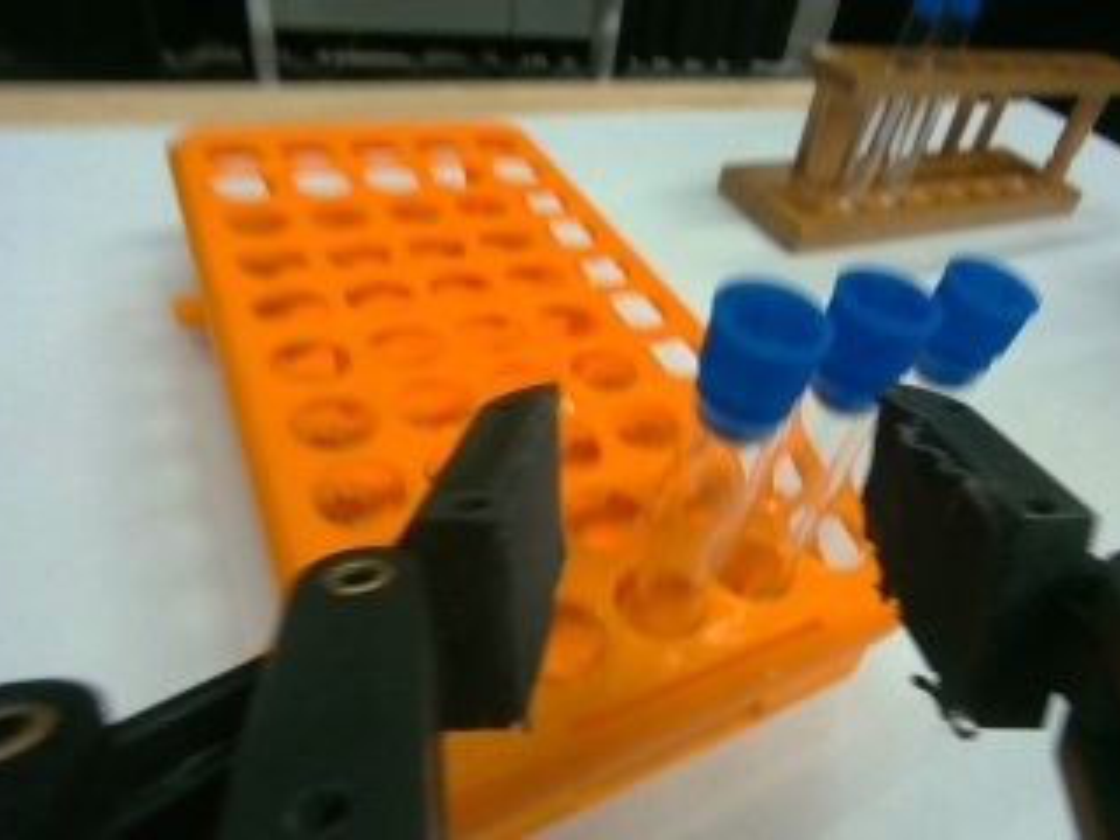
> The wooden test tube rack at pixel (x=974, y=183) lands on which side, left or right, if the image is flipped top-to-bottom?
Right
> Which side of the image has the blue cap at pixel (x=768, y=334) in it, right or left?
Right
